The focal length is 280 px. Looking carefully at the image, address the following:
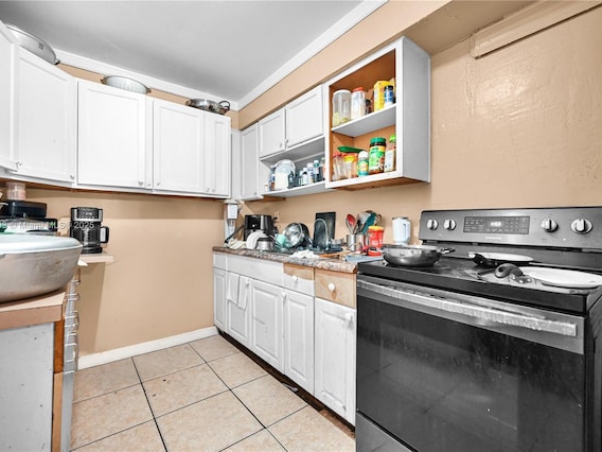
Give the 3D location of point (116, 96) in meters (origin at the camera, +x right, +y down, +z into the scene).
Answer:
(-1.43, -1.00, 2.18)

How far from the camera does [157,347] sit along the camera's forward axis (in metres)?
2.58

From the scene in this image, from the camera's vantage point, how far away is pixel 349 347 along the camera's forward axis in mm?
1465

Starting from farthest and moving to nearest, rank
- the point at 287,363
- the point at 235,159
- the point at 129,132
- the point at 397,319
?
the point at 235,159
the point at 129,132
the point at 287,363
the point at 397,319

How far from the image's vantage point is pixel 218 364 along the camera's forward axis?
2276mm

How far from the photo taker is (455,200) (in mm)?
1603

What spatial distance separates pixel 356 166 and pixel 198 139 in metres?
1.52

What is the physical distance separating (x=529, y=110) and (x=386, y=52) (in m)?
0.77

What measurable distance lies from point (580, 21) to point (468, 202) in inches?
33.7

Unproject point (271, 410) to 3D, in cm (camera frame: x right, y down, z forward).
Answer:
(-18, 112, 172)

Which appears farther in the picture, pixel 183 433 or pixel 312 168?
pixel 312 168

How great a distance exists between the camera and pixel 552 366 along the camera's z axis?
755 mm

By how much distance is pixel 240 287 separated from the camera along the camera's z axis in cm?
239

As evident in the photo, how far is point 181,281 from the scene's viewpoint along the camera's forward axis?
2760mm

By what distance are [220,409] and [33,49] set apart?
2504 mm

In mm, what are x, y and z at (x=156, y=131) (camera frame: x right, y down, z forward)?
(-1207, -791, 2353)

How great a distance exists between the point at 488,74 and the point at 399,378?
5.09 ft

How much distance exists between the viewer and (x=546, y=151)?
1.30 meters

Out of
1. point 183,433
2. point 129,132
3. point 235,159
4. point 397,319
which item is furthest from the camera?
point 235,159

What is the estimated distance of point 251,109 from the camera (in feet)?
9.22

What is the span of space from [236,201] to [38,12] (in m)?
1.88

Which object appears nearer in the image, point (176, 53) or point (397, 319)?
point (397, 319)

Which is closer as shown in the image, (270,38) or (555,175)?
(555,175)
